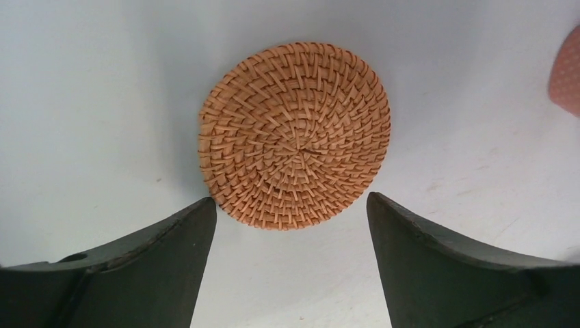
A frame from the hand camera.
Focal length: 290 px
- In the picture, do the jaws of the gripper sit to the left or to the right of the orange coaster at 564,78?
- left
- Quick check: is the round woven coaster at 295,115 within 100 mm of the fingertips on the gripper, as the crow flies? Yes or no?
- yes
